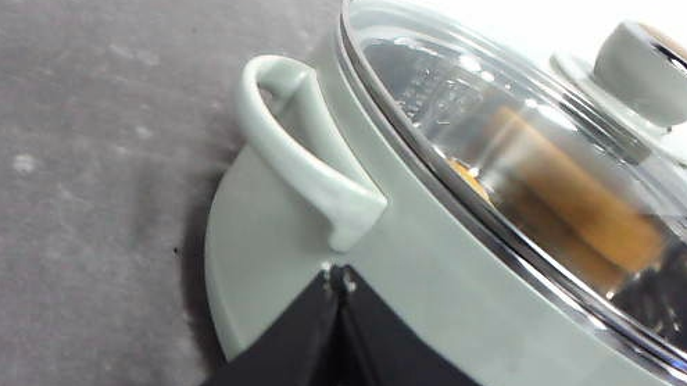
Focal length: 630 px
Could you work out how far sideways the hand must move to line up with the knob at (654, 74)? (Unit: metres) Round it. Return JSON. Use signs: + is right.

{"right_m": 0.12}

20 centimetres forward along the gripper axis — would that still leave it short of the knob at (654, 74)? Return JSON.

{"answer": false}

